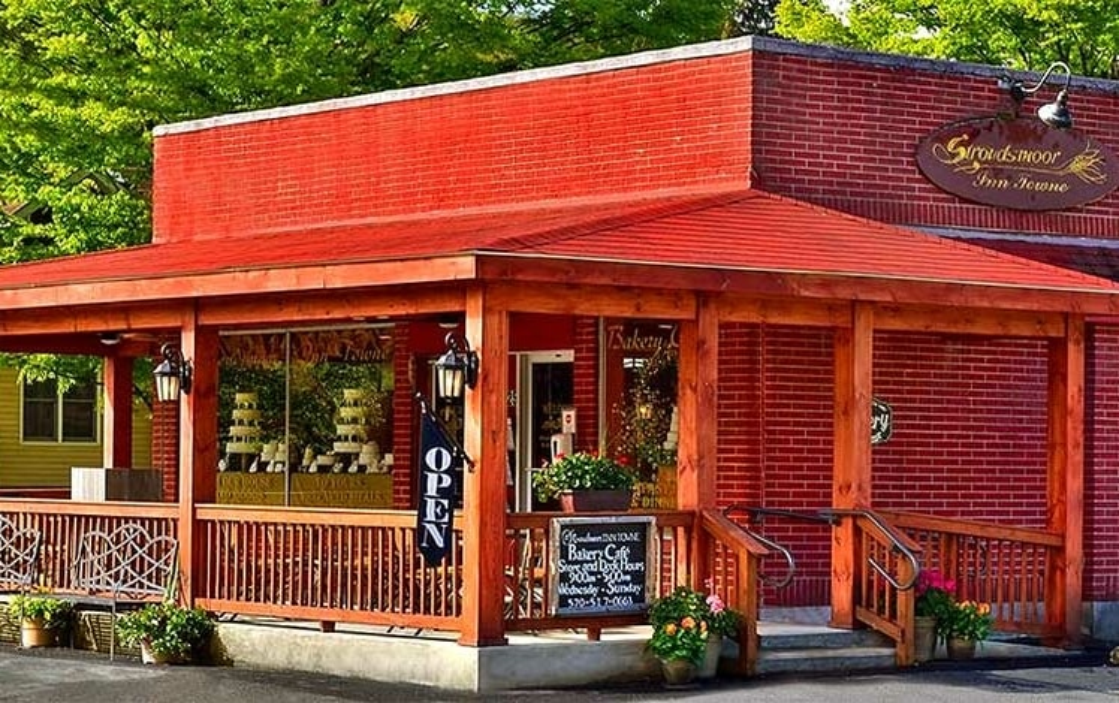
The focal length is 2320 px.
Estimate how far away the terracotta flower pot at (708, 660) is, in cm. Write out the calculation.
Edges: (716, 635), (705, 679)
Physical size ≈ 33.5 cm
Size in the image = √((716 - 705)² + (679 - 635)²) = 45 px
Distance from the camera = focal length · physical size / size in the image = 2320 · 33.5 / 45 = 1727.1 cm
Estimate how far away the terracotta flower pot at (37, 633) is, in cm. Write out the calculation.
Edges: (20, 635), (55, 635)
Physical size ≈ 29.8 cm
Size in the image = 55 - 20 = 35 px
Distance from the camera = focal length · physical size / size in the image = 2320 · 29.8 / 35 = 1975.3 cm
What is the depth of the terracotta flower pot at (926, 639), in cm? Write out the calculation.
Edges: (925, 615), (924, 662)
Physical size ≈ 36.8 cm
Size in the image = √((925 - 924)² + (662 - 615)²) = 47 px
Distance from the camera = focal length · physical size / size in the image = 2320 · 36.8 / 47 = 1816.5 cm
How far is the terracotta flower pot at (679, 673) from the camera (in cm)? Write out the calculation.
Edges: (661, 673), (697, 673)
Physical size ≈ 25.5 cm
Size in the image = 697 - 661 = 36 px
Distance from the camera = focal length · physical size / size in the image = 2320 · 25.5 / 36 = 1643.3 cm
